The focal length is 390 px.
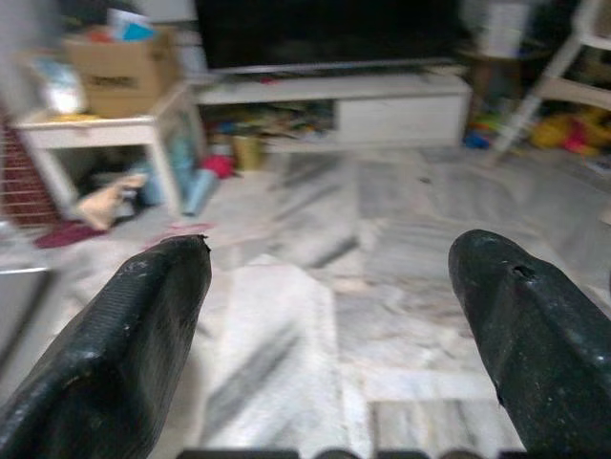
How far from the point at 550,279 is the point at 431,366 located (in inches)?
38.40

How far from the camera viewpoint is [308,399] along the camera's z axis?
904 mm

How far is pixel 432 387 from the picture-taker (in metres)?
0.91

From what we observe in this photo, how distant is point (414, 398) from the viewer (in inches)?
35.24

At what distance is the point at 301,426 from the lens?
85.7 centimetres

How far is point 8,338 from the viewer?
1.981 feet

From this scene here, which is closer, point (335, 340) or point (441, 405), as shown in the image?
point (441, 405)

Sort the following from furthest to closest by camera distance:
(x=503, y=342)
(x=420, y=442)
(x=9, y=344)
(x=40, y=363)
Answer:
(x=420, y=442)
(x=9, y=344)
(x=503, y=342)
(x=40, y=363)

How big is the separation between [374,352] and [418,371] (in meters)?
0.12

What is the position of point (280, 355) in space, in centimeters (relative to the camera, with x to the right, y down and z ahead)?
(-7.3, 32.2, 99.7)

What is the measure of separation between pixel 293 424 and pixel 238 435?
0.12m

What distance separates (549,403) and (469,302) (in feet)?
0.09

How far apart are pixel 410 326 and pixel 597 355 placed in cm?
104.5

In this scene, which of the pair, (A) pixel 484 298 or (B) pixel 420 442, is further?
(B) pixel 420 442

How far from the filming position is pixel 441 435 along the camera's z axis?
2.733 ft

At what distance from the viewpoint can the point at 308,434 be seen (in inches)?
33.16

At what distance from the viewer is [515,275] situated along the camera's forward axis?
0.07 m

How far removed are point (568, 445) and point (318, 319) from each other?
1.04 m

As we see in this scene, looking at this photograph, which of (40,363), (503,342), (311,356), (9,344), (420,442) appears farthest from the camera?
(311,356)

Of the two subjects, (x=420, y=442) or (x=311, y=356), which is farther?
(x=311, y=356)

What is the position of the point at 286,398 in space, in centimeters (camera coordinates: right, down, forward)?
(-5.1, 39.5, 90.8)

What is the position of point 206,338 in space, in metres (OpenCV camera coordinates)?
(-0.275, 0.292, 1.046)

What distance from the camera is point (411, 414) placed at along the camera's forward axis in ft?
2.85
